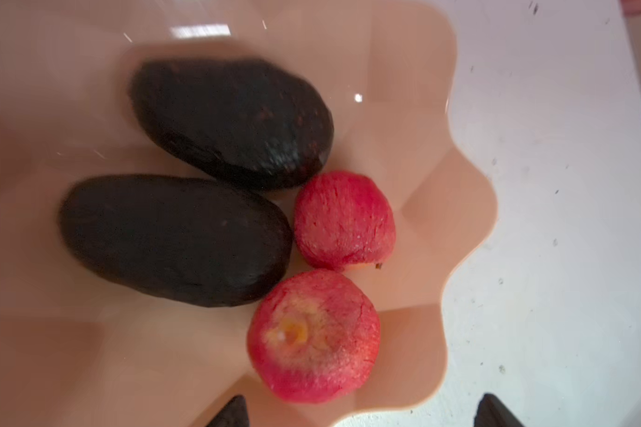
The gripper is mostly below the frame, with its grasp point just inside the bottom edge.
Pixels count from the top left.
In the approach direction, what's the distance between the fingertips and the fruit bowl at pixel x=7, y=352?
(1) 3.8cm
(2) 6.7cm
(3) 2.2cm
(3) 2.2cm
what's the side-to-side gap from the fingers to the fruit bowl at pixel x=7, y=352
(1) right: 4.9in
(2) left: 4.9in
(2) left: 4.9in
